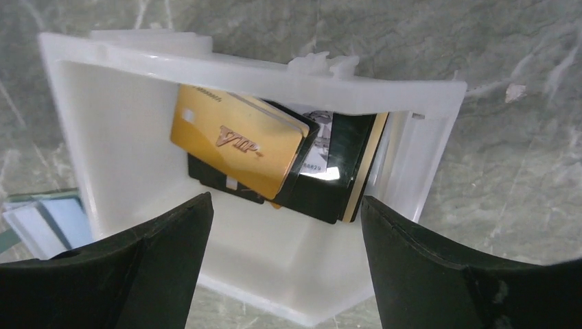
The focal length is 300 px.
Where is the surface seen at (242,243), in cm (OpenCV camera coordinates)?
(-3.5, 5.3, 19.4)

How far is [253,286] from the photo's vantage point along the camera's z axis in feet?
0.535

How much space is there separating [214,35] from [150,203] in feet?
0.363

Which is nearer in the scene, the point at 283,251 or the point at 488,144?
the point at 488,144

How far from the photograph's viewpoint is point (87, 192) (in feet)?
0.526

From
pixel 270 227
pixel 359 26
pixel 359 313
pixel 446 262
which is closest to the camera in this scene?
pixel 446 262

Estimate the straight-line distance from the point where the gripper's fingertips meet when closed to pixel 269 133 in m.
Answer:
0.053

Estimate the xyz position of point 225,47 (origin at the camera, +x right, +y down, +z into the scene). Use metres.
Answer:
(-0.045, -0.073, 0.186)

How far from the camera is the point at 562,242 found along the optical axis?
168 mm

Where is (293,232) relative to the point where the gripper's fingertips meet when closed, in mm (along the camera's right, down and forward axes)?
(4, 29, 59)

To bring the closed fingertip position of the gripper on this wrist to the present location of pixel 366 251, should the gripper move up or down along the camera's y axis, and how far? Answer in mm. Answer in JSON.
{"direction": "down", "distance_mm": 20}

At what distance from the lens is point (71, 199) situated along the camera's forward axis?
305 mm

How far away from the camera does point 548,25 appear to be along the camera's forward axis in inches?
5.17

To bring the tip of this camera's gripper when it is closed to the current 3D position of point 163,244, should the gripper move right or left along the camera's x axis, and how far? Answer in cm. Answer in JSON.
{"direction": "left", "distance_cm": 3.7}

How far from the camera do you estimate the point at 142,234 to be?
9.2 centimetres

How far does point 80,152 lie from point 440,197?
0.657ft

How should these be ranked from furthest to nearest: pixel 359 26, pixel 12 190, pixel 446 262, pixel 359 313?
1. pixel 12 190
2. pixel 359 313
3. pixel 359 26
4. pixel 446 262

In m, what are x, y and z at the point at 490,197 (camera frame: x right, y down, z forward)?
(0.112, 0.020, 0.171)

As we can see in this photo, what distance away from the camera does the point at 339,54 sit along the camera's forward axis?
0.543ft

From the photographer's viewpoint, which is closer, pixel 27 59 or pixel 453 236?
pixel 453 236

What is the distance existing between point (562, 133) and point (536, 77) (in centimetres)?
3.3

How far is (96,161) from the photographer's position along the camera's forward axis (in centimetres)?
15.5

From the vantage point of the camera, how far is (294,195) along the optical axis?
0.208 meters

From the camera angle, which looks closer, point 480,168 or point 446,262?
point 446,262

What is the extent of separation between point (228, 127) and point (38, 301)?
145 millimetres

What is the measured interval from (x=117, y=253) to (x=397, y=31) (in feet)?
0.503

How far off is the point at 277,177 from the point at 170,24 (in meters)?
0.121
